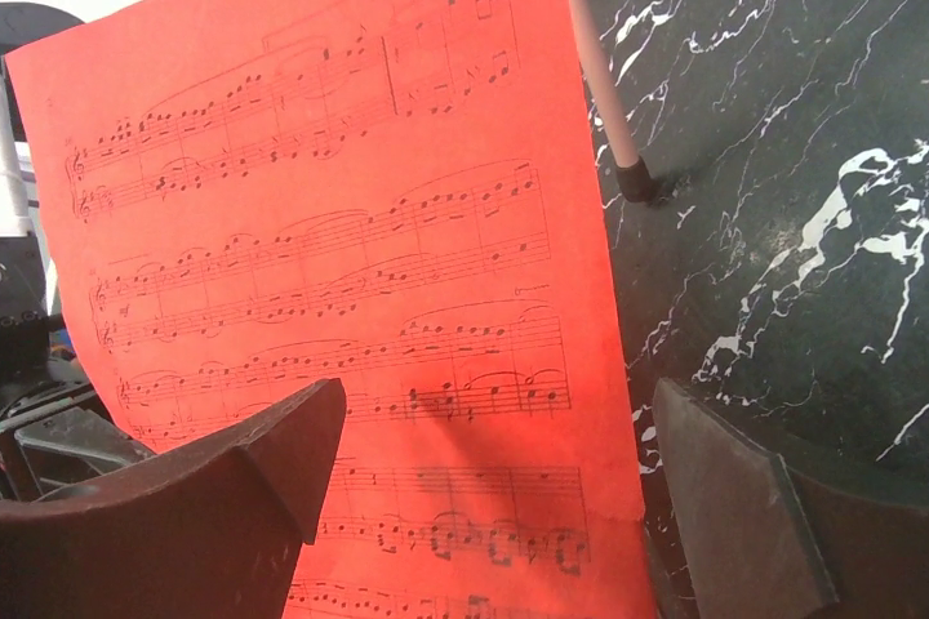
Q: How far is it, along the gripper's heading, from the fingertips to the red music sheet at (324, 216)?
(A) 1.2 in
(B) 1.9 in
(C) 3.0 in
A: B
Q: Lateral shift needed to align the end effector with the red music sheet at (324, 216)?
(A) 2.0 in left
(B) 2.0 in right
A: A
